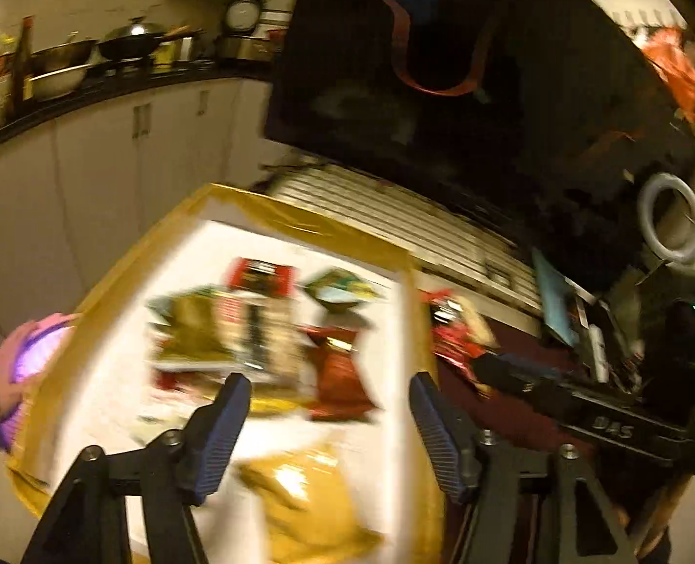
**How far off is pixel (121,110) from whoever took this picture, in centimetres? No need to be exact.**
I'd estimate 66 centimetres.

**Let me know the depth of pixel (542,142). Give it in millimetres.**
It's roughly 339 millimetres from the lens.

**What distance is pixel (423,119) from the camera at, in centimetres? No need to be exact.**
Somewhere near 36 centimetres.

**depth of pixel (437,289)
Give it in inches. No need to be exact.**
Roughly 14 inches from the viewpoint.

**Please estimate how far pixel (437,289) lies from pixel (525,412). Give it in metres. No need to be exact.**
About 0.18 metres.

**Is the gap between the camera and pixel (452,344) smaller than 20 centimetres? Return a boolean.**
False

